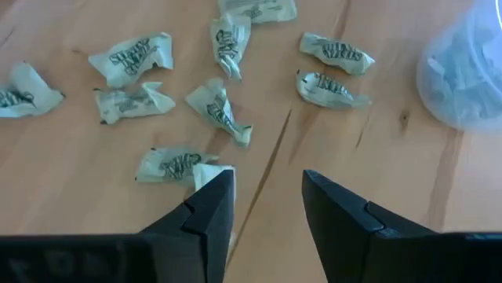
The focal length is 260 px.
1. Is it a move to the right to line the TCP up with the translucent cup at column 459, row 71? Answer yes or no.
Yes
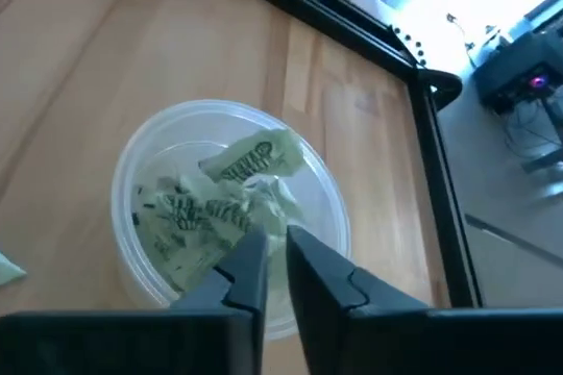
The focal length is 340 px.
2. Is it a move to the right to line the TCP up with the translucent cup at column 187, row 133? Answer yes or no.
No
